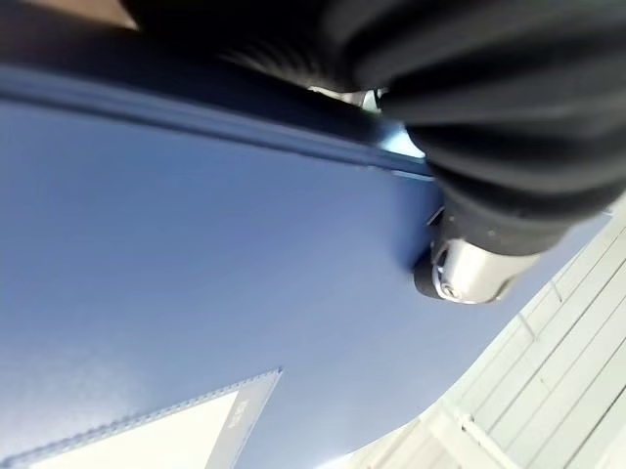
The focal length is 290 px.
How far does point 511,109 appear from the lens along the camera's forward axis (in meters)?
0.046

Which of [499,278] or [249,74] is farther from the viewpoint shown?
[499,278]

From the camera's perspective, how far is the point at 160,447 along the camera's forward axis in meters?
0.089

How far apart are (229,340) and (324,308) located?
0.027 metres

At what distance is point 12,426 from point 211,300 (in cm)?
4.7

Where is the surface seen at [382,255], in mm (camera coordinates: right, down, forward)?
(17, 4, 83)

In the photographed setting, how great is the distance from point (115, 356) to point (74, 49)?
0.057 meters

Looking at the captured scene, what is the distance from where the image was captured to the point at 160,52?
0.051 meters

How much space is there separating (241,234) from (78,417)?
5.6 cm

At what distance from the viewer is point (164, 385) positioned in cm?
7.5

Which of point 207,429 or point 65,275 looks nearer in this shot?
point 65,275

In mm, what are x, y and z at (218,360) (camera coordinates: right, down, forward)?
(-28, 32, 80)

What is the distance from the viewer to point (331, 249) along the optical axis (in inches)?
2.90

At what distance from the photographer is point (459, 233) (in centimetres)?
7.7

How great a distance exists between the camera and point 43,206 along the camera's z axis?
0.043 m

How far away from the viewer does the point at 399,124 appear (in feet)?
0.257

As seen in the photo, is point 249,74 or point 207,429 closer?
point 249,74

